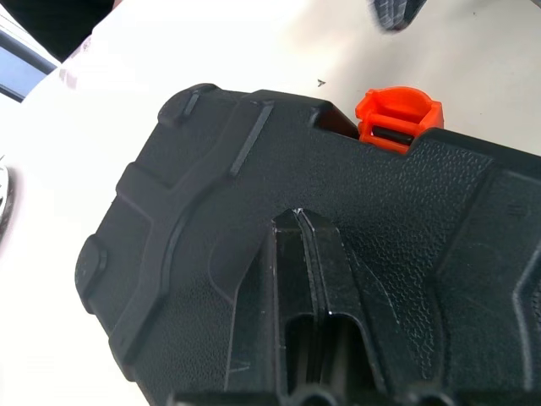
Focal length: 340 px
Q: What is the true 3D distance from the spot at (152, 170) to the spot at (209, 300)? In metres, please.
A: Approx. 0.078 metres
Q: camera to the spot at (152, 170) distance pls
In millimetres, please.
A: Approx. 161 millimetres
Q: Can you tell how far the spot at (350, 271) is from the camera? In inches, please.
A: Approx. 2.7 inches
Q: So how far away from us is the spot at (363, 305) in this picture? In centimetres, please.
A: Approx. 6.2 centimetres
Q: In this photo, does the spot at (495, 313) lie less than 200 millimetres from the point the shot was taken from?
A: Yes
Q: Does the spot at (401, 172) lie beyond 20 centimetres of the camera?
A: No
